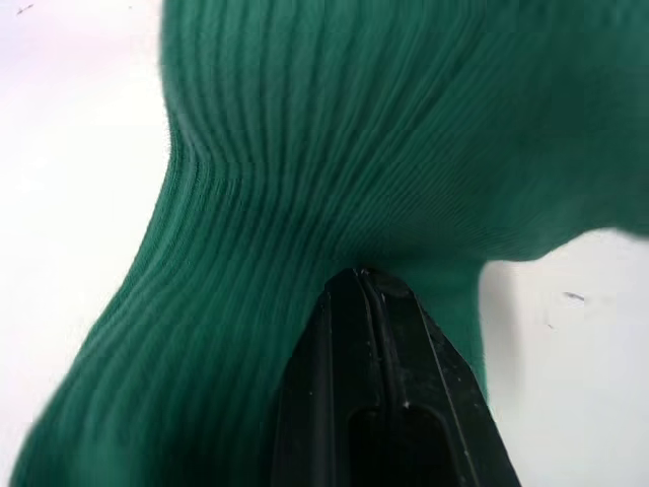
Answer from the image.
The spot at pixel (x=370, y=134) and the spot at pixel (x=266, y=354): distance (mm)?
=> 47
please estimate depth for the spot at pixel (x=253, y=97)
Measure in mm.
=> 72
What distance is the spot at pixel (x=370, y=134) from the camera at (mm)?
=> 76
what depth is the spot at pixel (x=578, y=292) at
Measure in mm.
=> 105
What is the distance between the camera and the spot at pixel (x=323, y=317) (mm)?
=> 72
From where this photo was taken, how far away is the spot at pixel (x=366, y=88) (mm)?
=> 70
